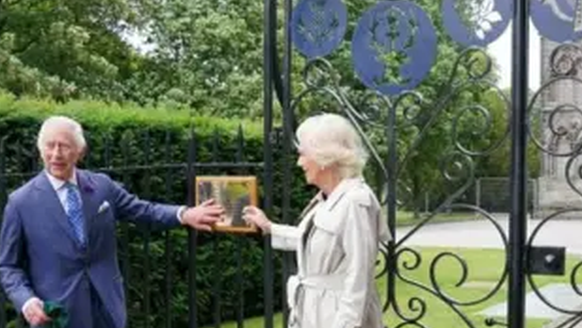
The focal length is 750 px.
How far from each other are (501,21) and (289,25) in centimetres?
113

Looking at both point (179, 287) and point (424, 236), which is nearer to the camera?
point (179, 287)

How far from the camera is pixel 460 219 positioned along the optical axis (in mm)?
31562

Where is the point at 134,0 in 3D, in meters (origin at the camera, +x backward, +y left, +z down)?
(-21.65, 4.25, -4.50)

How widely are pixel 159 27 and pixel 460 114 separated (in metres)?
19.8

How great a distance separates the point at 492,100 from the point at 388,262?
32.8 meters

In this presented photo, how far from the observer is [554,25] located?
3024mm

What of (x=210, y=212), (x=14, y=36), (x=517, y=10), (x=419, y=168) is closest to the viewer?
(x=517, y=10)

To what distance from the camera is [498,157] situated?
4245 centimetres

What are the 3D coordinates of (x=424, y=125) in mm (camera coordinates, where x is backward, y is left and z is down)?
(-3272, -593, -171)

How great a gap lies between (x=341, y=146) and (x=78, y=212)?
1494mm

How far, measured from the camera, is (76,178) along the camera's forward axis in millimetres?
3857

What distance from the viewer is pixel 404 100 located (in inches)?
141

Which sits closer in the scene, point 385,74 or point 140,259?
point 385,74

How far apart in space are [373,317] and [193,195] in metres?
1.32

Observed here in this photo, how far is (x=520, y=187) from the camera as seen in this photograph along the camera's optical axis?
3.11 meters

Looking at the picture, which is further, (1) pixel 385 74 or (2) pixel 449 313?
(2) pixel 449 313

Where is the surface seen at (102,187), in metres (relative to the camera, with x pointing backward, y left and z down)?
(-3.89, 0.92, 0.12)

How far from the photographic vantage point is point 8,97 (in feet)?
21.2

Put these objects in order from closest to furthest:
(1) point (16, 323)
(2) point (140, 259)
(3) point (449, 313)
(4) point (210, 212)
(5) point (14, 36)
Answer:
(4) point (210, 212) < (1) point (16, 323) < (2) point (140, 259) < (3) point (449, 313) < (5) point (14, 36)

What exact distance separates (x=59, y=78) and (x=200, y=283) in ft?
42.3

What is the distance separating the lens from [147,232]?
4.11 m

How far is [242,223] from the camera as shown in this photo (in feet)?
11.8
